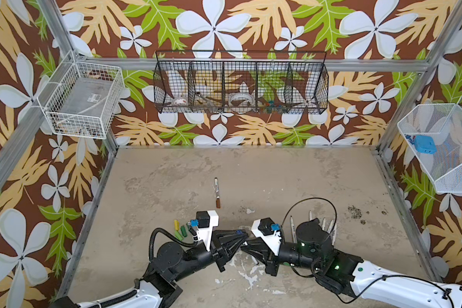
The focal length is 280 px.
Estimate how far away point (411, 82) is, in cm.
101.6
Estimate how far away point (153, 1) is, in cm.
80.8
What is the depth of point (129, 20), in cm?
84.9
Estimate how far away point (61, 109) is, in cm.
83.9
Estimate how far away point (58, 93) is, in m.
0.819
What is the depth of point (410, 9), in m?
0.830
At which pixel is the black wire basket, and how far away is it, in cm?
(224, 81), 98.3 cm
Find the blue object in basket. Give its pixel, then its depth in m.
(424, 144), 0.873 m
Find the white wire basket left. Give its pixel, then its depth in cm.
(83, 100), 86.9 cm
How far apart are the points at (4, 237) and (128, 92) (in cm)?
61.6
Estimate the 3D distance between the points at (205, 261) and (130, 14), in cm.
74.2
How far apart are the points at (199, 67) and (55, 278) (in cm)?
81.1
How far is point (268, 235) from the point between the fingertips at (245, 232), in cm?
9.4
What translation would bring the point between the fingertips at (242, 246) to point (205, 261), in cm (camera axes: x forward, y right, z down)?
-7.0, -9.0, 1.6
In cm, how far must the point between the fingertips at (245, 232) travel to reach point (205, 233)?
11.5
